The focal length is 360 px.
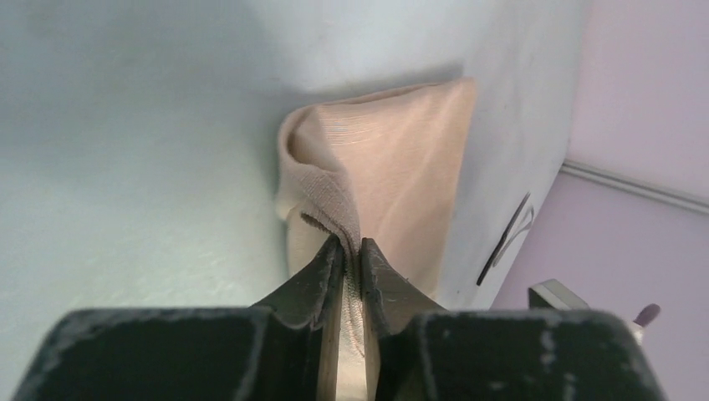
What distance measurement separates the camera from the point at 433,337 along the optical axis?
1.29 inches

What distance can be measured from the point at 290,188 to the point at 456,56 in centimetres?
18.9

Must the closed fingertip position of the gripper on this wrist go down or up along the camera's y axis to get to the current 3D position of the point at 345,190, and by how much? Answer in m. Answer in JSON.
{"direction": "up", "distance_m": 0.022}

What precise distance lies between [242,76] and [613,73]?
0.68m

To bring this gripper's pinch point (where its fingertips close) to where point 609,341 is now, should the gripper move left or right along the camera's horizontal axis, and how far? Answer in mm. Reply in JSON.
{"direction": "right", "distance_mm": 25}

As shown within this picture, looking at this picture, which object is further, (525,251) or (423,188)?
(525,251)

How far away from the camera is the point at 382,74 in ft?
0.72

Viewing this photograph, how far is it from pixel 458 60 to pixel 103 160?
0.836 feet

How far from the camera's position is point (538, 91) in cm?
49.5

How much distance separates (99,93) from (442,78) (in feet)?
0.75

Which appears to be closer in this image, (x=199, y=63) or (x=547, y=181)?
(x=199, y=63)

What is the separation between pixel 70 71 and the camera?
4.13 inches

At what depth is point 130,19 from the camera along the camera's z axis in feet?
0.37

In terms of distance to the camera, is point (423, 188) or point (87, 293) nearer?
point (87, 293)

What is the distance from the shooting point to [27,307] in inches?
4.68

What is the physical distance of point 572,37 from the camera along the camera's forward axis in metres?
0.52

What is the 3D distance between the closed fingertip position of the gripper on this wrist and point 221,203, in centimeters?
6.4

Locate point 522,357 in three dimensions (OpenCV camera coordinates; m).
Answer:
(0.015, 0.014, 0.031)

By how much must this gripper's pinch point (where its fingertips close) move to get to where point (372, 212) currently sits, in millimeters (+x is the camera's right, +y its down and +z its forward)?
(13, -10, 105)

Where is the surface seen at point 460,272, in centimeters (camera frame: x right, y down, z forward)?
(15.4, 10.5, 53.1)

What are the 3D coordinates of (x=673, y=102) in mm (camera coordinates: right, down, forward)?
(524, -165, 588)

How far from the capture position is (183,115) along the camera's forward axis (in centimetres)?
13.5

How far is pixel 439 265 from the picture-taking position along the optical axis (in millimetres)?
369

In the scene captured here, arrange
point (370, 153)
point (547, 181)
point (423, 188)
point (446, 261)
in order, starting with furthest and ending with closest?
point (547, 181), point (446, 261), point (423, 188), point (370, 153)

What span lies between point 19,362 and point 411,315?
141 mm

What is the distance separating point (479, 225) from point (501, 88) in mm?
206

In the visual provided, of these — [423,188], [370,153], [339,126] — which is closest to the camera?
[339,126]
